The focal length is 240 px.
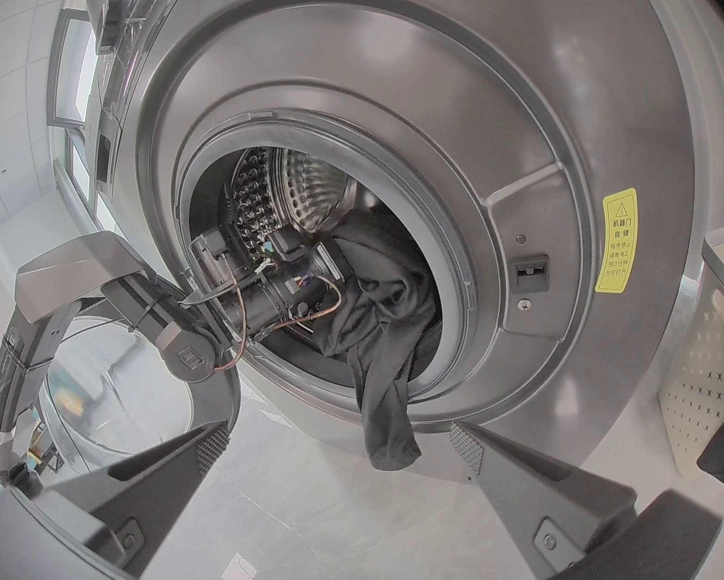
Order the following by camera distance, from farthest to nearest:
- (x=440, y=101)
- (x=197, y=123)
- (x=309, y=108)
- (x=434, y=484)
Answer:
(x=434, y=484) → (x=197, y=123) → (x=309, y=108) → (x=440, y=101)

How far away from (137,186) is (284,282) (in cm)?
21.8

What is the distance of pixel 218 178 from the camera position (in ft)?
0.66

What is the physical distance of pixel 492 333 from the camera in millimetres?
156

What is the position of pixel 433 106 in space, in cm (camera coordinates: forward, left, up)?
(9.0, -3.3, 8.0)

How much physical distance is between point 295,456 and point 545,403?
1.869 ft

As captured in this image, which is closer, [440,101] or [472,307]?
[440,101]

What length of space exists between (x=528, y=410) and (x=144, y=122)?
16.84 inches

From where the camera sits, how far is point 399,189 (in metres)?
0.12

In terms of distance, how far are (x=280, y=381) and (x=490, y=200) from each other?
388 millimetres

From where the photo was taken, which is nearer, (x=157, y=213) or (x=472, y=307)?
(x=472, y=307)

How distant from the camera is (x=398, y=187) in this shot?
4.62 inches

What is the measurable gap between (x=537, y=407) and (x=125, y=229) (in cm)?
58.5

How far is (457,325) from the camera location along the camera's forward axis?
6.20 inches

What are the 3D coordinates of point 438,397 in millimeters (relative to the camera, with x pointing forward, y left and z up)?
(232, -82, -110)

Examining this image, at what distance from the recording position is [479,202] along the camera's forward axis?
0.11m

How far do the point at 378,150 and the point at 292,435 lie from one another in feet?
2.21

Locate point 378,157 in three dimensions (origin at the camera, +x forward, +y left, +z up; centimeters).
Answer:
(11.1, -0.9, 6.5)

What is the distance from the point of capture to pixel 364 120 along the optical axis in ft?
0.35

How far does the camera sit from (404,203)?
0.397 feet

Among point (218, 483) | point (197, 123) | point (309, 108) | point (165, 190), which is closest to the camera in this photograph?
point (309, 108)

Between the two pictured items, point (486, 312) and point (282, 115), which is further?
point (486, 312)

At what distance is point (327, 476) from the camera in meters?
0.44
